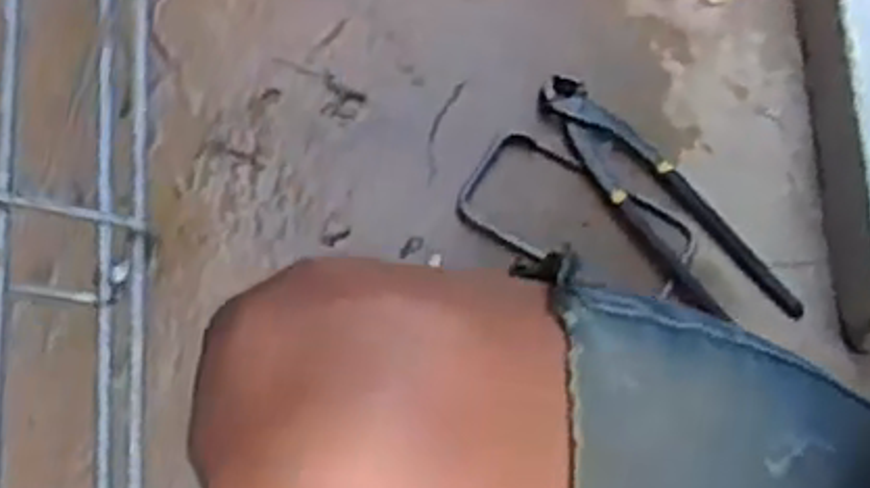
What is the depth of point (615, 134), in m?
0.80
